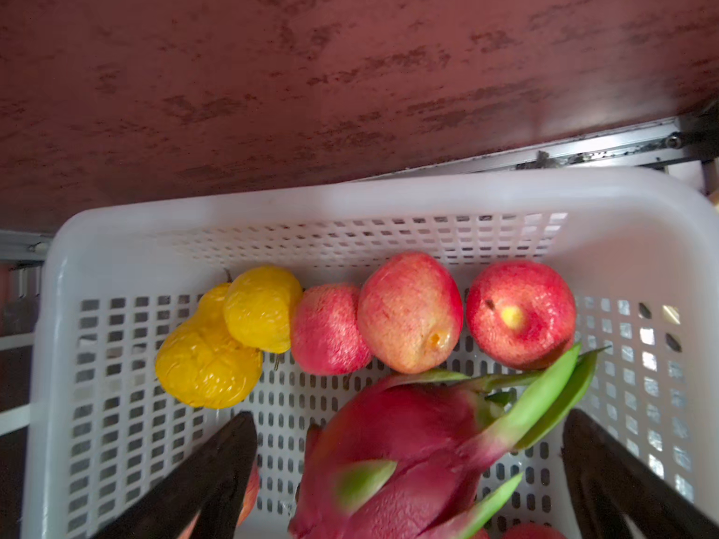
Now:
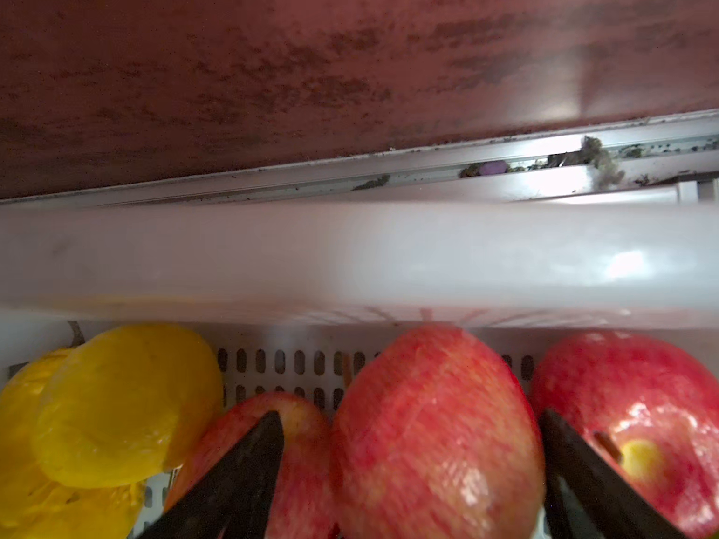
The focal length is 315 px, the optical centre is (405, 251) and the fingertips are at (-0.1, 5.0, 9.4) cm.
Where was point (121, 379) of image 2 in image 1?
[260, 285]
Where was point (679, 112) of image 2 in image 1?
[607, 128]
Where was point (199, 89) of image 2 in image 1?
[296, 144]
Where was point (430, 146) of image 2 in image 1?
[432, 165]
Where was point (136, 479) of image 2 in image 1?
[263, 343]
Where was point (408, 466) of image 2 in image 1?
[376, 294]
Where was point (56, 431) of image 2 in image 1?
[235, 305]
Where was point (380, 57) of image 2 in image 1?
[384, 121]
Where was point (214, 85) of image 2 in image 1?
[304, 141]
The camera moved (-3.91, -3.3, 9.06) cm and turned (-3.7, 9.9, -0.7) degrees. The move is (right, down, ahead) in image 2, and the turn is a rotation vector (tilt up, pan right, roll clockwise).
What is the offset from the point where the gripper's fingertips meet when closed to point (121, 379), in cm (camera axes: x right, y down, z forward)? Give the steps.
Match in image 1: (260, 285)
Lens distortion: small
Corrected for the turn = (260, 285) rotated by (3.7, -9.9, 0.7) degrees = (188, 265)
Parallax in y = 265 − 379 = -114 px
Pixels from centre = 265 − 251 = 14 px
Depth = (focal length × move down − pixels from centre × move ahead) / parallax = (315 × (-3.3) − 14 × 9.06) / (-114) = (-1039.5 − 126.84) / (-114) = -1166.34 / (-114) = 10.2 cm
Right of the camera ≈ -9.2 cm
Down from the camera ≈ 3.9 cm
Offset = (right, down, depth) − fingertips = (-9.2, 3.9, 10.2) − (-0.1, 5.0, 9.4) = (-9.1, -1.1, 0.8) cm
Would the fingertips close on that exact spot? no
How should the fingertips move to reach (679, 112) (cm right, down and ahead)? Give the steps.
Match in image 1: (607, 128)
Lens distortion: small
Corrected for the turn = (607, 128) rotated by (3.7, -9.9, 0.7) degrees = (543, 118)
Parallax in x = 543 − 679 = -136 px
Pixels from centre = 543 − 405 = 138 px
Depth = (focal length × move right − pixels from centre × move ahead) / parallax = (315 × (-3.91) − 138 × 9.06) / (-136) = (-1231.65 − 1250.28) / (-136) = -2481.93 / (-136) = 18.2 cm
Right of the camera ≈ 15.9 cm
Down from the camera ≈ -7.6 cm
Offset = (right, down, depth) − fingertips = (15.9, -7.6, 18.2) − (-0.1, 5.0, 9.4) = (16.0, -12.6, 8.8) cm
Would the fingertips close on that exact spot? no
